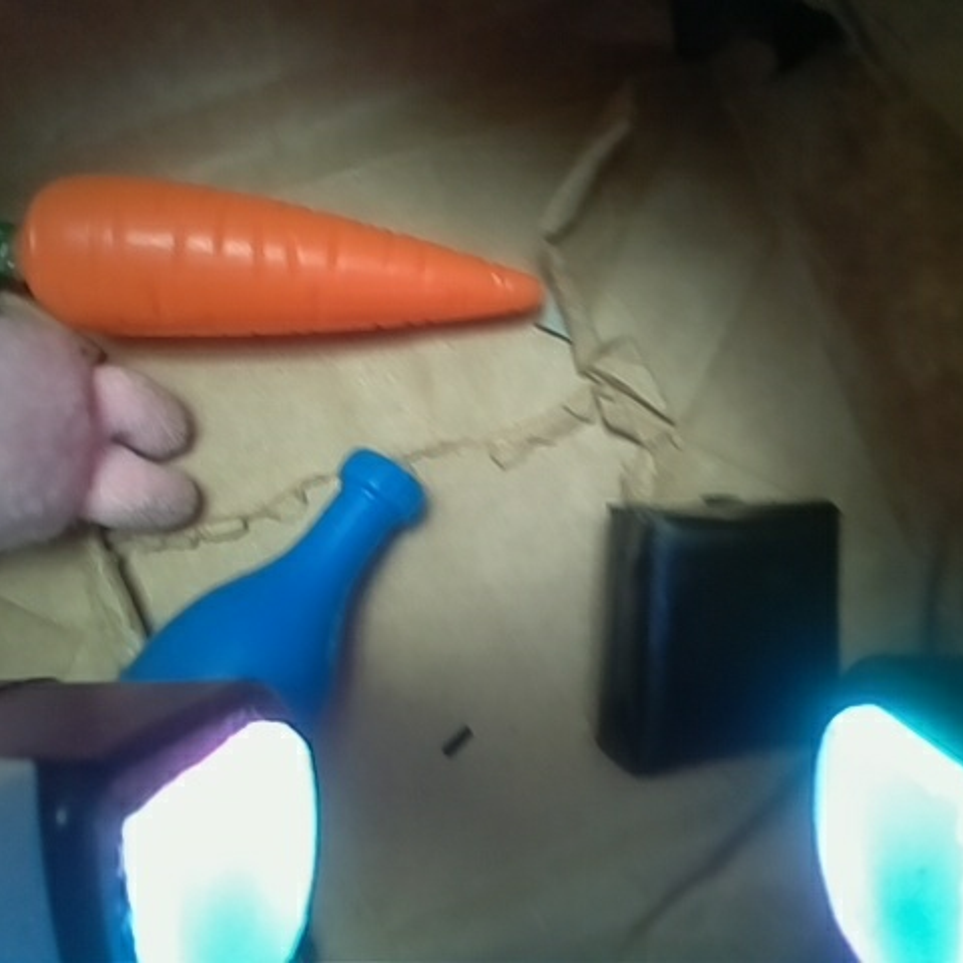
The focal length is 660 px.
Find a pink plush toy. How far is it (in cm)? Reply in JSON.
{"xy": [17, 432], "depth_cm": 10.2}
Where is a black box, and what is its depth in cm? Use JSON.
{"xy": [717, 628], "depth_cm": 11.3}
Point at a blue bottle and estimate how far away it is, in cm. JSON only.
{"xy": [259, 610], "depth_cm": 11.0}
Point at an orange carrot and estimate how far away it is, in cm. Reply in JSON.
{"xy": [259, 257], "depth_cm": 11.6}
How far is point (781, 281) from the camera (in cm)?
14.4
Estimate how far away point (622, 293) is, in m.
0.14
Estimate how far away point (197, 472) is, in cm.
13.2
